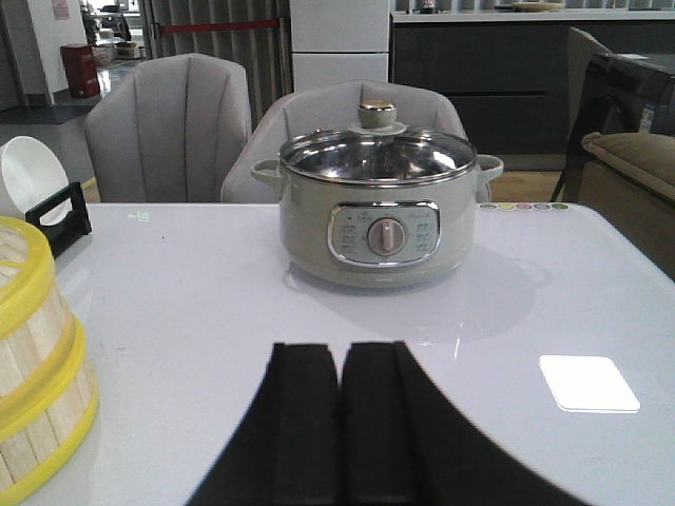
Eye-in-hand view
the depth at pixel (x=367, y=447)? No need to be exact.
9 cm
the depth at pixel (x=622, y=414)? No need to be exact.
43 cm
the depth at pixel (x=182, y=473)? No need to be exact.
38 cm
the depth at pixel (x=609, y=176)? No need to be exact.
148 cm
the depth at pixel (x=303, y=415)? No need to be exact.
9 cm
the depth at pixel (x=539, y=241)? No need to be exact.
73 cm
